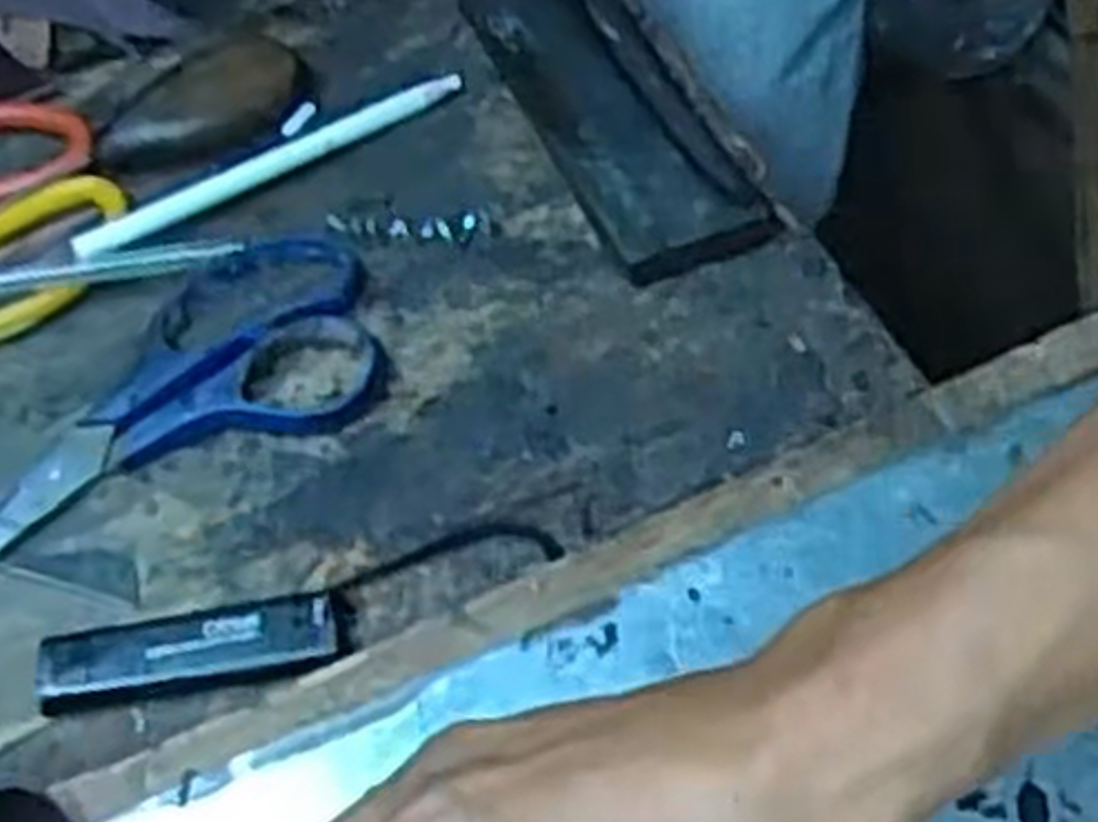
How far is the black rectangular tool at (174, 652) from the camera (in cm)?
45.6
